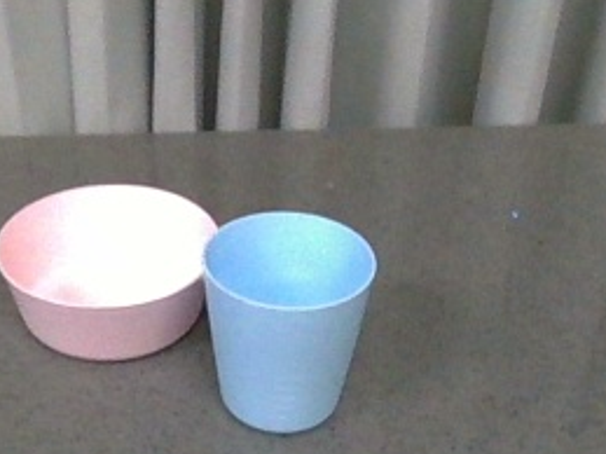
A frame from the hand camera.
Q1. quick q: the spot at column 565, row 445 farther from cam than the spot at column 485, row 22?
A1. no

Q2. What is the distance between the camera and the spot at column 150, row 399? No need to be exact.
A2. approx. 451 mm

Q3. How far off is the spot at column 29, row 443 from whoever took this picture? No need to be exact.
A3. approx. 418 mm

